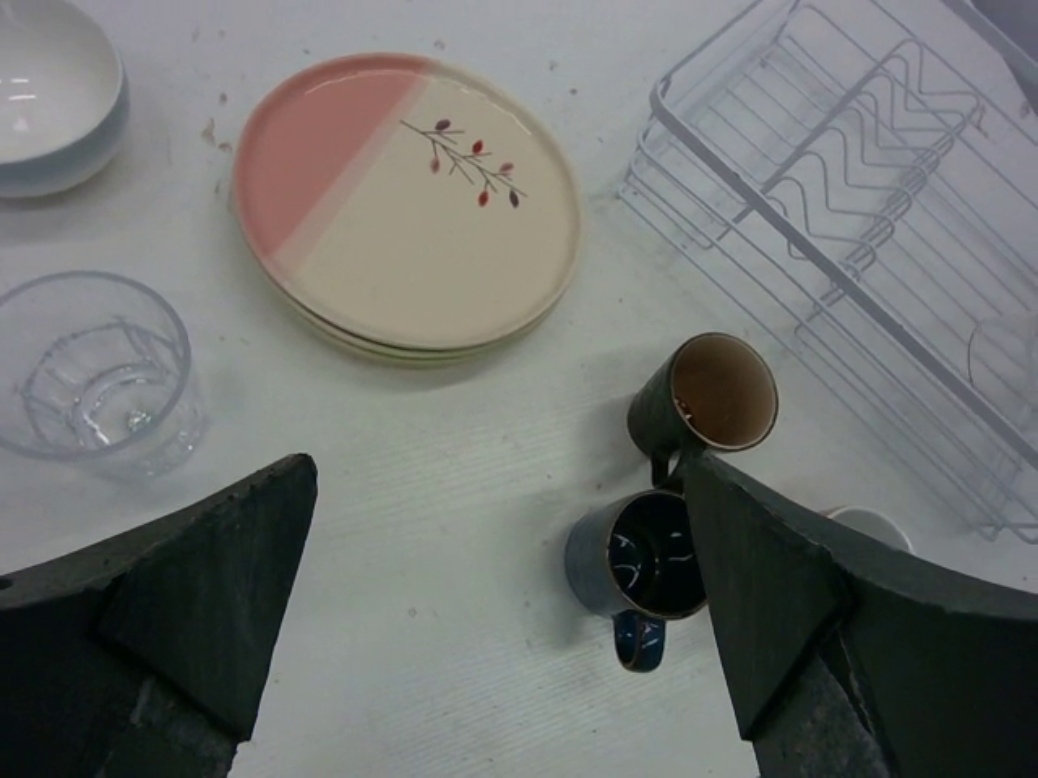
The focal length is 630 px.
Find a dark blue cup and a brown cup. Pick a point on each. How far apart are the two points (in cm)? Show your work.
Dark blue cup: pixel (633, 566), depth ≈ 35.6 cm
Brown cup: pixel (711, 397), depth ≈ 40.0 cm
Gap in the image plane ≈ 11.0 cm
Depth gap = 40.0 - 35.6 = 4.4 cm
Total distance = √(gap in the image plane² + depth gap²) = √(11.0² + 4.4²) = 11.8 cm
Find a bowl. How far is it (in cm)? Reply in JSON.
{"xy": [62, 76], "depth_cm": 32.6}
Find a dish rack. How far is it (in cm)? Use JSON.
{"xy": [840, 179], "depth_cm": 54.8}
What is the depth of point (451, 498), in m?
0.368
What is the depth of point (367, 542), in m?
0.348
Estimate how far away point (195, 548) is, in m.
0.096
